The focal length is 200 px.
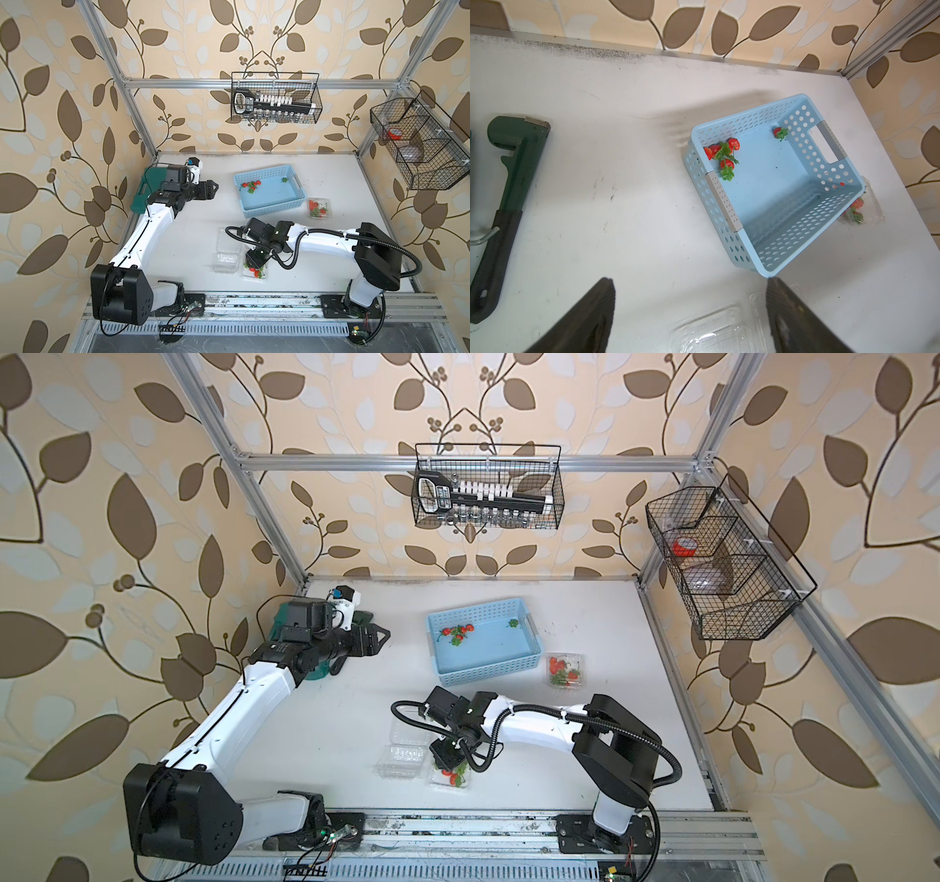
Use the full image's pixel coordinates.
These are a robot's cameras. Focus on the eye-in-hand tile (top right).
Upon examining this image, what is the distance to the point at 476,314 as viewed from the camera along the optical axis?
0.180m

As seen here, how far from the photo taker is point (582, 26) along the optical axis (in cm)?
34.2

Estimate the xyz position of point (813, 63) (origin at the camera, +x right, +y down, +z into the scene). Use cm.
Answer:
(33.8, -33.1, 64.0)

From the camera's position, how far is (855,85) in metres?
0.734

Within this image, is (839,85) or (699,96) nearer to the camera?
(699,96)

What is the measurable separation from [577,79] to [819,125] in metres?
0.457

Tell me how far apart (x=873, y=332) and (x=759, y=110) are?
1.422 feet

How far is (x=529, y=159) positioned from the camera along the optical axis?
0.237 metres

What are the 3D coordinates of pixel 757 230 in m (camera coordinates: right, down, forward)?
(0.090, 0.089, 0.357)

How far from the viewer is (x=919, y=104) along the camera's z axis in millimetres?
614

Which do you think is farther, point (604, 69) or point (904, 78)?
point (904, 78)

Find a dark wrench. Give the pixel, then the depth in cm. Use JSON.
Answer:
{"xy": [510, 196], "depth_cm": 21.8}

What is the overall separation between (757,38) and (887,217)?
0.525 m

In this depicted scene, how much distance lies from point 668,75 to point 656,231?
0.292 metres

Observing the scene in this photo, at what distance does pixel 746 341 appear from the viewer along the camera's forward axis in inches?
11.40

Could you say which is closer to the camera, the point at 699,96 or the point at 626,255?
the point at 626,255

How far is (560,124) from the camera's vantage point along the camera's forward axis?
282 mm

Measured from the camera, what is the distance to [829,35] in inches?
22.02
